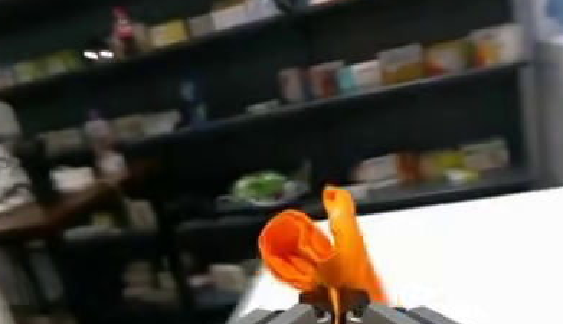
1. Looking at this photo, what's the depth of point [375, 164]? Reply in plain English.
From the viewpoint of this photo, point [375, 164] is 179 centimetres away.
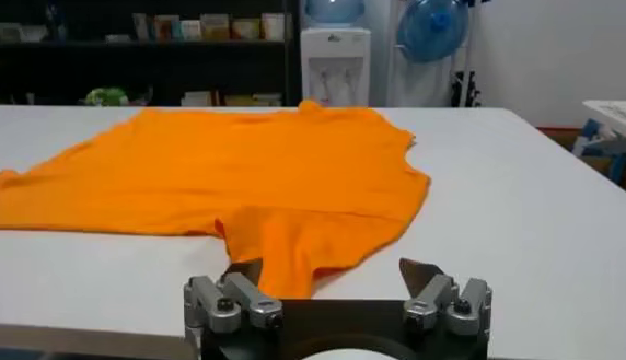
2. Looking at this photo, what's the depth of the sleeve near [289, 252]? Reply in plain English.
From the viewpoint of this photo, the sleeve near [289, 252] is 33 centimetres away.
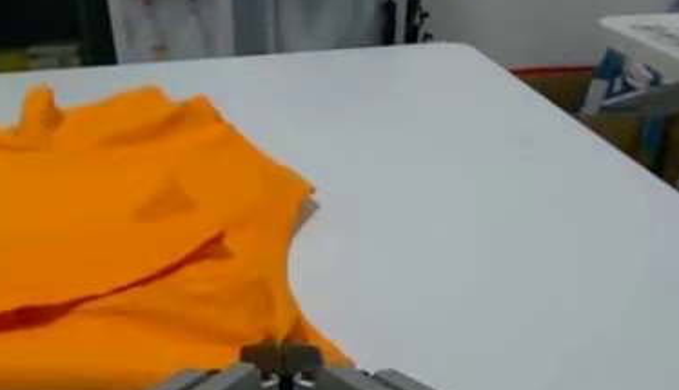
3. Looking at this photo, what's the depth of point [432, 26]? Reply in plain English.
From the viewpoint of this photo, point [432, 26] is 195 centimetres away.
